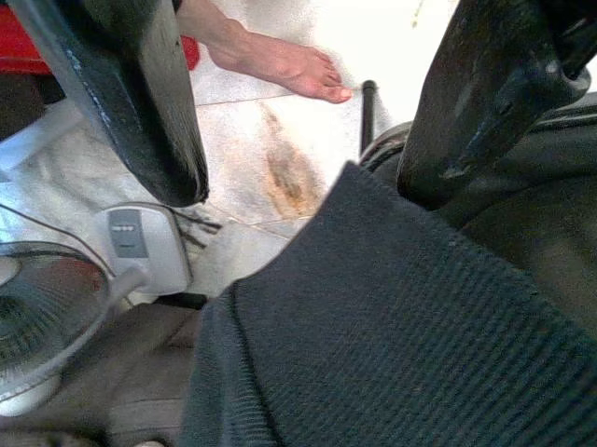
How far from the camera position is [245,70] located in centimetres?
55.6

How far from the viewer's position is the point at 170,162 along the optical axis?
75 millimetres

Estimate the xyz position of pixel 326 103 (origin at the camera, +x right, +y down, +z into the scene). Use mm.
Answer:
(52, -227, 687)

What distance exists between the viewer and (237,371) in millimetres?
93

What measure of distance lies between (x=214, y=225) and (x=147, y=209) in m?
0.151

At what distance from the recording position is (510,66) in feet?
0.190

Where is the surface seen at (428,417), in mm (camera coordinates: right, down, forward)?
(24, 35, 69)

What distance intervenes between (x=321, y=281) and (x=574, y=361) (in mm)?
53

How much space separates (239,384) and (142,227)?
843 millimetres

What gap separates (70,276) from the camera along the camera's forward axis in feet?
2.261

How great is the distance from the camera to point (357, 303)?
0.280 ft

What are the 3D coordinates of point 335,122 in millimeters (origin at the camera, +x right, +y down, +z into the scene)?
(68, -196, 697)

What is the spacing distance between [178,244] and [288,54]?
49.7 centimetres

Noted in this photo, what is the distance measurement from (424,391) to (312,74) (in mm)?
574

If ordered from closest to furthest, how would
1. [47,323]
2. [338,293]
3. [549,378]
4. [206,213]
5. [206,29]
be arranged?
[549,378], [338,293], [206,29], [47,323], [206,213]

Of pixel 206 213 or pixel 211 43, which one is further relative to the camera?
pixel 206 213

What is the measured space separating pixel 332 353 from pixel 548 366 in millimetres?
41

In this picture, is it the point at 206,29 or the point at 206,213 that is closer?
the point at 206,29

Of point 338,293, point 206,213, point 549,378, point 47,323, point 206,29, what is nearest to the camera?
point 549,378

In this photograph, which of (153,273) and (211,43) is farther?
(153,273)

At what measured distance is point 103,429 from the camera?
24.01 inches

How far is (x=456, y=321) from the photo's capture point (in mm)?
69

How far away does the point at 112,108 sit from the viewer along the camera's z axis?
6.1 cm
